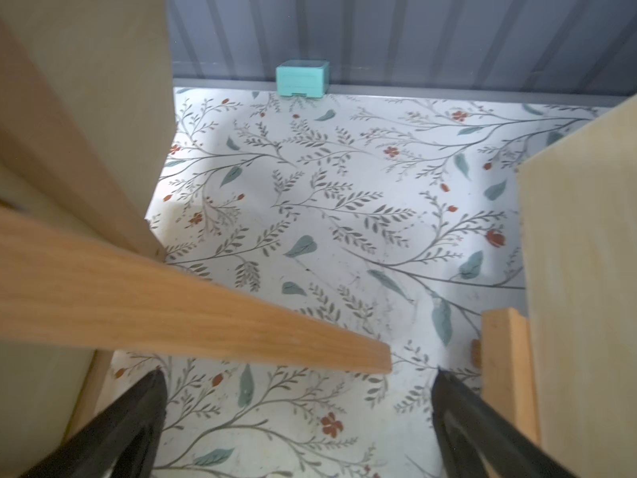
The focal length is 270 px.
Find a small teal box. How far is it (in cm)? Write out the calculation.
Position in the image: (302, 75)
Endpoints: (276, 78), (328, 78)
Size in pixels = 328 - 276 = 52 px
Physical size ≈ 6.3 cm
Distance from the camera = focal length · physical size / size in pixels = 270 · 6.3 / 52 = 32.7 cm
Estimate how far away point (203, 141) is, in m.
0.326
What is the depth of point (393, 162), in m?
0.280
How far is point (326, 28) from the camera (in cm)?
31.5
